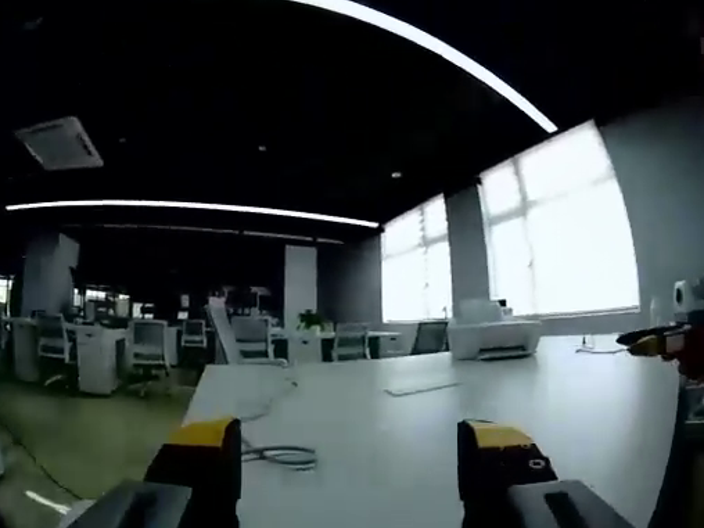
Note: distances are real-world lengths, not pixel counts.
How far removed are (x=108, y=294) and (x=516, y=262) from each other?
19.947 feet

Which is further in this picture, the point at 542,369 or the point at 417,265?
the point at 417,265

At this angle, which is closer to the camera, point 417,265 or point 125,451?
point 125,451

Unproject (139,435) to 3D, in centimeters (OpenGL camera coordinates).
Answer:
(-161.2, -125.9, -146.8)

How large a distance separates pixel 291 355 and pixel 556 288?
2854mm

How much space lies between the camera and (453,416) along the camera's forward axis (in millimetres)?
441

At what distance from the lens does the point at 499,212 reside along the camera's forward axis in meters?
3.038

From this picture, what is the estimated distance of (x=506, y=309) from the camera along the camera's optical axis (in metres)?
2.506

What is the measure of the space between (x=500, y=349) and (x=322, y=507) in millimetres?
1147

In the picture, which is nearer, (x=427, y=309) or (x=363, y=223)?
(x=427, y=309)

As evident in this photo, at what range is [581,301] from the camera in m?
2.049

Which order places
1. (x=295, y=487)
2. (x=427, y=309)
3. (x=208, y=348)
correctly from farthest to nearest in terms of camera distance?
(x=208, y=348) > (x=427, y=309) > (x=295, y=487)

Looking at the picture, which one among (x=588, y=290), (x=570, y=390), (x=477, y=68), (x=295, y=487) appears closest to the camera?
(x=295, y=487)

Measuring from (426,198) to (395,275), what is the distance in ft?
4.560

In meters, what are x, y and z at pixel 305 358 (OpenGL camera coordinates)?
(-0.518, -1.049, -3.115)

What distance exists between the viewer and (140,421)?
173.3 centimetres

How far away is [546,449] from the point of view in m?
0.245

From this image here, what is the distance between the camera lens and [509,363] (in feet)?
3.040

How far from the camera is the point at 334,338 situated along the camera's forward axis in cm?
342.0

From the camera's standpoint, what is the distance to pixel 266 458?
28.2 cm

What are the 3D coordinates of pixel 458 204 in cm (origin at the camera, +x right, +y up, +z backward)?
(139.6, 80.2, -362.6)

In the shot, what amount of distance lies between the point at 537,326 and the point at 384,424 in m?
1.006

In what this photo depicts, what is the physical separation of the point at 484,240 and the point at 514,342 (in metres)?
2.356
